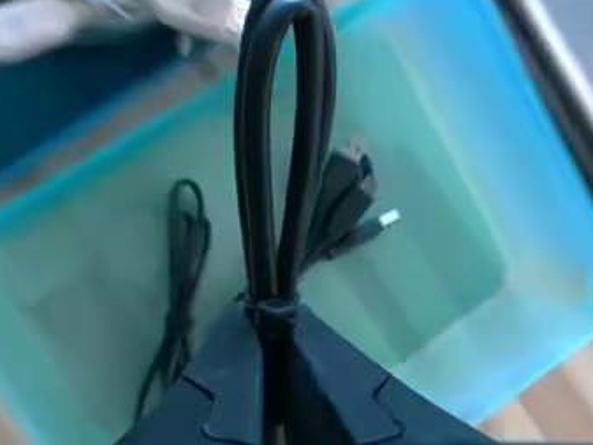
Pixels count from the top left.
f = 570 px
**How far away from the viewer does the bin at 180,292 sit?
(a) 595 millimetres
(b) 275 millimetres**
b

**hey which is further back, the point at 215,20 or the point at 440,50
(a) the point at 440,50
(b) the point at 215,20**
a

**From this vantage point, how far off is the point at 373,67?
(a) 163 millimetres
(b) 309 millimetres
(c) 86 millimetres**
b

**how about the point at 206,280, is it farther than 440 millimetres from the camera
(a) No
(b) Yes**
a

**Say how far the bin at 180,292 is from the point at 215,20.
(a) 210 millimetres
(b) 81 millimetres
(c) 51 millimetres
(d) 131 millimetres**
d

**Guess how far the point at 416,291 is from the lens.
(a) 324 millimetres
(b) 164 millimetres
(c) 83 millimetres**
a

**Is the point at 576,182 in excess of 220 millimetres from the lens?
(a) No
(b) Yes**
b

